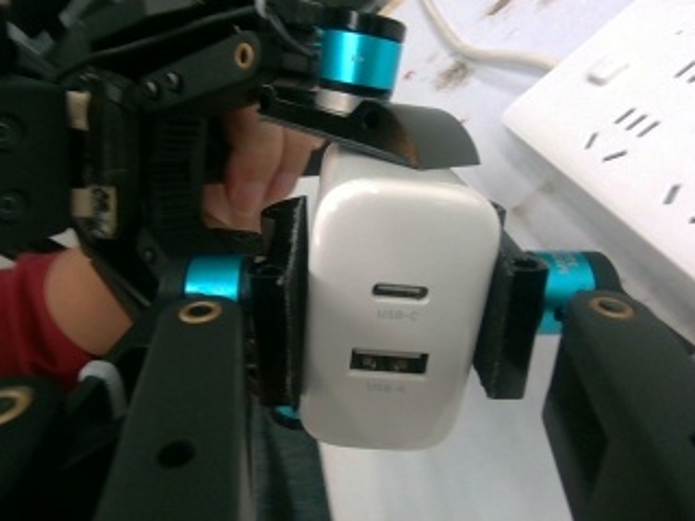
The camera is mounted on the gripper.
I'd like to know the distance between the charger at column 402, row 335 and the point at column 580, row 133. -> 5.5 inches
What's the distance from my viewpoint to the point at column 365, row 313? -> 3.6 inches
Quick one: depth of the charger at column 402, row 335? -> 3.6 inches
